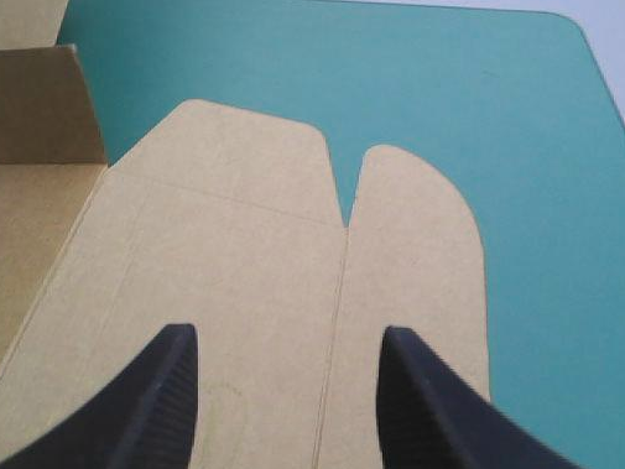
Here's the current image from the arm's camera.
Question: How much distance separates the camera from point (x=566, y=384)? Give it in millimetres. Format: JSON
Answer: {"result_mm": 400}

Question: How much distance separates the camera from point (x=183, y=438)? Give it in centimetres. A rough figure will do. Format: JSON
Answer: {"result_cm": 11}

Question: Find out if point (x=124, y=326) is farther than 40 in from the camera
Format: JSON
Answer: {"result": false}

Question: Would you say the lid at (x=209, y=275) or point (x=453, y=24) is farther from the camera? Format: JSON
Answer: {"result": "point (x=453, y=24)"}

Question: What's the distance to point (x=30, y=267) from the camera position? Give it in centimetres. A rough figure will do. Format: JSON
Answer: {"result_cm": 41}

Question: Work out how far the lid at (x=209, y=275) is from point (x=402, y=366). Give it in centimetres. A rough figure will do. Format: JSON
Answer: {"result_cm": 33}

